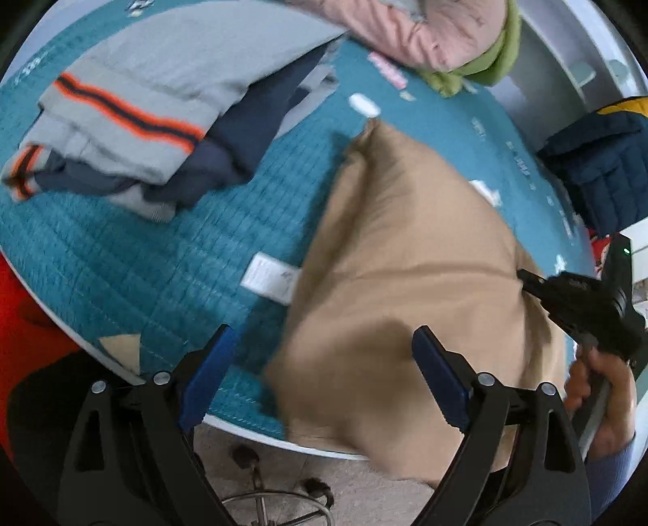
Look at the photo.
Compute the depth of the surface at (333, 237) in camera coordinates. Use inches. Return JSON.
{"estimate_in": 6}
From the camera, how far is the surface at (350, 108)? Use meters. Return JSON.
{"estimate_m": 0.24}
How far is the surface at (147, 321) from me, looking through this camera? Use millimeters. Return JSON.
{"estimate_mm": 115}
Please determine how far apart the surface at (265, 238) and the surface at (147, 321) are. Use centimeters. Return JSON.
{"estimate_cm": 9}
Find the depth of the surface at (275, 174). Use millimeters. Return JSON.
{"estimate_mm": 175}
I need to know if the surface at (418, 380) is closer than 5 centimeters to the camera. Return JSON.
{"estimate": false}
